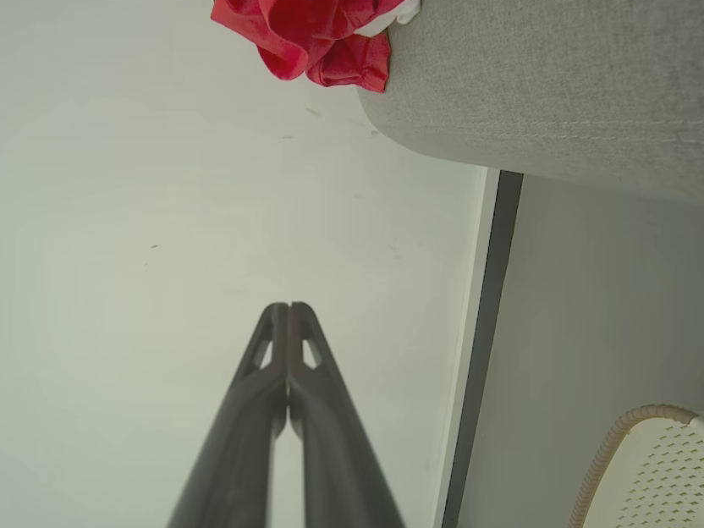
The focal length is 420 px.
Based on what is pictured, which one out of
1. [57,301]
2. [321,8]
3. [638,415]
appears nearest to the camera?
[321,8]

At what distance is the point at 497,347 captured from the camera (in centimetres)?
80.0

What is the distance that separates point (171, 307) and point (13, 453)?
43.0 centimetres

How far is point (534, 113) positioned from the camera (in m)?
0.21

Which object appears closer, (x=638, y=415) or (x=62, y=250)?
(x=638, y=415)

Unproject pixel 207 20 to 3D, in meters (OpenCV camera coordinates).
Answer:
(-0.187, -0.315, 0.537)

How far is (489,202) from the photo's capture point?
0.70m

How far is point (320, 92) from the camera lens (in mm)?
598

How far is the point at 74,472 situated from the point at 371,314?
0.65 m

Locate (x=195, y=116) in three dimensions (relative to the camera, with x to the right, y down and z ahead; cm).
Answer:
(-21.9, -20.6, 56.9)

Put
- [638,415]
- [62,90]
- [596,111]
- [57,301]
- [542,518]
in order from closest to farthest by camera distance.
[596,111]
[638,415]
[62,90]
[57,301]
[542,518]

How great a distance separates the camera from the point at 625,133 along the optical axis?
7.00 inches

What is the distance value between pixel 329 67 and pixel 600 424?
577 mm

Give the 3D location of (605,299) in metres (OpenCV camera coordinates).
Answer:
(0.336, 0.048, 0.576)

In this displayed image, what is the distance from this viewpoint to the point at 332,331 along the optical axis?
2.392ft

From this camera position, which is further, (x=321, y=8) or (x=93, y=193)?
(x=93, y=193)

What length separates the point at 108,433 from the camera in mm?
692

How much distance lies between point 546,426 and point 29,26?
3.084ft

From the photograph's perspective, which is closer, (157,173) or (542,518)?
(157,173)

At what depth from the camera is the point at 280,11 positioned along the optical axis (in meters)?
0.24

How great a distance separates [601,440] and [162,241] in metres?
0.70

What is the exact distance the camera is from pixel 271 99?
58.6 centimetres

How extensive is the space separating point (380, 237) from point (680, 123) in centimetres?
54.3
